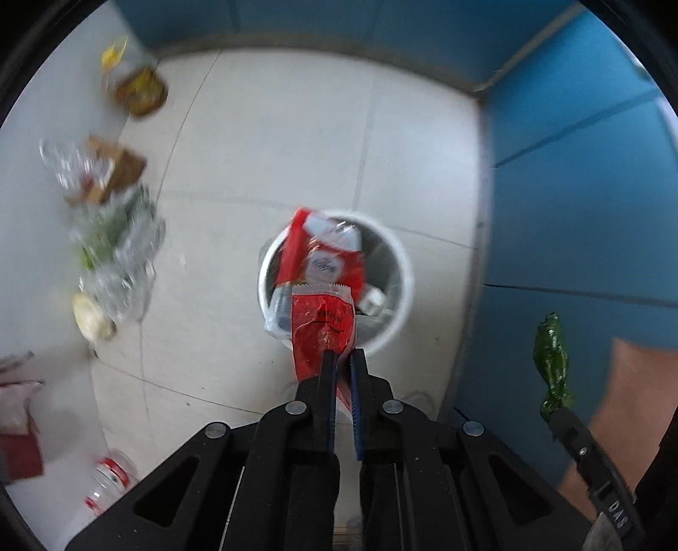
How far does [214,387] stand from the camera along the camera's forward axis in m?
0.645

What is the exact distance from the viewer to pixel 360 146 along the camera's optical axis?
64.9cm

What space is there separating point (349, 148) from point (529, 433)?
80.2cm

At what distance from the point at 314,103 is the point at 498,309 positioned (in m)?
0.753

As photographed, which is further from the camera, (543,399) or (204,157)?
(204,157)

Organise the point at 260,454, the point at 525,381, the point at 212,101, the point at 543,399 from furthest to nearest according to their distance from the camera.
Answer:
the point at 212,101 > the point at 525,381 > the point at 543,399 > the point at 260,454

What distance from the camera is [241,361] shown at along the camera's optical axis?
25.59 inches

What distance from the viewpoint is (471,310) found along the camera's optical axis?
64.1cm

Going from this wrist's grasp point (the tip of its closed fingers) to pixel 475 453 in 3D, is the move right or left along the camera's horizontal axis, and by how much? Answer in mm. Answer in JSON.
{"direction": "right", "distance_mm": 38}

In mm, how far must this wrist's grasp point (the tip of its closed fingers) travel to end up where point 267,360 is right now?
585

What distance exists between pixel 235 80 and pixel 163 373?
0.957 metres

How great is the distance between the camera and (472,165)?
2.245 feet

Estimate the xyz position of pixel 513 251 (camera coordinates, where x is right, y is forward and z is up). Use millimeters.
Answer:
(399, 492, 81)

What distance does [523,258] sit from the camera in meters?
0.454

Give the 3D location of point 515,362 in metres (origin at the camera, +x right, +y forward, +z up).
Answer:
(0.361, 0.426, -0.155)

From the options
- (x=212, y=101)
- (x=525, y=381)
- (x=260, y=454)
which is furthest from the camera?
(x=212, y=101)

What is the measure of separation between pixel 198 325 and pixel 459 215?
81.4 cm

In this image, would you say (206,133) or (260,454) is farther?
(206,133)

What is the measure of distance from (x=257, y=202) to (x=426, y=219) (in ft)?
1.522

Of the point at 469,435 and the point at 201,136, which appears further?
the point at 201,136

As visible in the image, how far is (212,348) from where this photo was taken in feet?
2.094

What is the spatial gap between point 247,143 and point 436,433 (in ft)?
2.510

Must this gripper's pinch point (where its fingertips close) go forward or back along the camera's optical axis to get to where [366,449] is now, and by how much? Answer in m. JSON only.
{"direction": "back", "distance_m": 0.066}

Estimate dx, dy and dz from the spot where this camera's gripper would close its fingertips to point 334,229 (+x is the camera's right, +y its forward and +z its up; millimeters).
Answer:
(-8, 278, 127)

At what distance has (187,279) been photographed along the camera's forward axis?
2.031ft

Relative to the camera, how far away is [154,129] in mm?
567

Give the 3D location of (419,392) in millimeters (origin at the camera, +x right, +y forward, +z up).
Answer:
(244, 714, -321)
